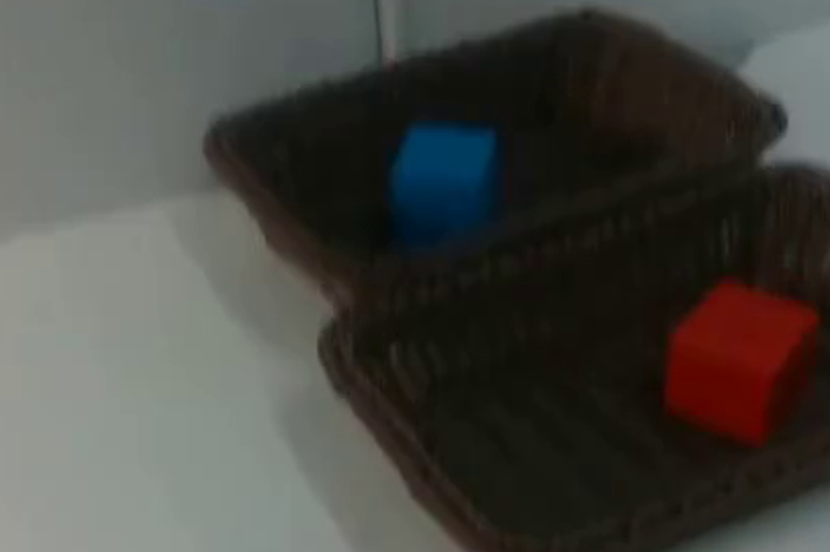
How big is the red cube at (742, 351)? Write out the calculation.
Real size ≈ 6.6 cm
Edge pixels: (713, 429), (764, 293)
Size in pixels = √((764 - 713)² + (429 - 293)²) = 145 px
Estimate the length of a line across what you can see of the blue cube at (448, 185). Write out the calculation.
Real size ≈ 5.6 cm
Edge pixels: (391, 185), (495, 185)
Size in pixels = 495 - 391 = 104 px
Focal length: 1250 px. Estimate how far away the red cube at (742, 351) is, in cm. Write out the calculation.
Depth = focal length · real size / size in pixels = 1250 · 6.6 / 145 = 56.9 cm
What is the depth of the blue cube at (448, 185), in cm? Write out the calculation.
Depth = focal length · real size / size in pixels = 1250 · 5.6 / 104 = 67.3 cm
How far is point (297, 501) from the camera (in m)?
0.588
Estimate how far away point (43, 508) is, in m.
0.594
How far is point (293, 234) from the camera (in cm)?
62.7
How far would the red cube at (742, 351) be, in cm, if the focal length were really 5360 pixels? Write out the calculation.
Depth = focal length · real size / size in pixels = 5360 · 6.6 / 145 = 244.0 cm
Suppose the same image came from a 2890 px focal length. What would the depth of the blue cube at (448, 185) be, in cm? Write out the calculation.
Depth = focal length · real size / size in pixels = 2890 · 5.6 / 104 = 155.6 cm
